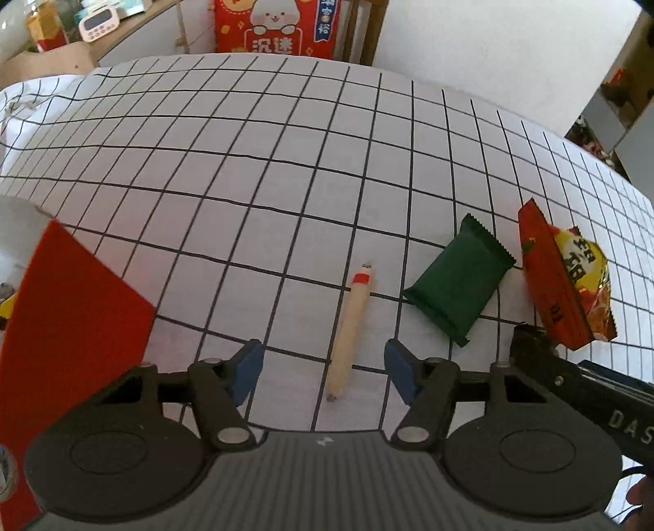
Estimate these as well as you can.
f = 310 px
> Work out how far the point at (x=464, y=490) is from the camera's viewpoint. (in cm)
4.1 cm
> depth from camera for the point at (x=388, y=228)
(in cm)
21.0 cm
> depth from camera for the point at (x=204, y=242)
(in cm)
19.6 cm
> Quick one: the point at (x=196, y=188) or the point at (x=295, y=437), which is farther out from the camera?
the point at (x=196, y=188)
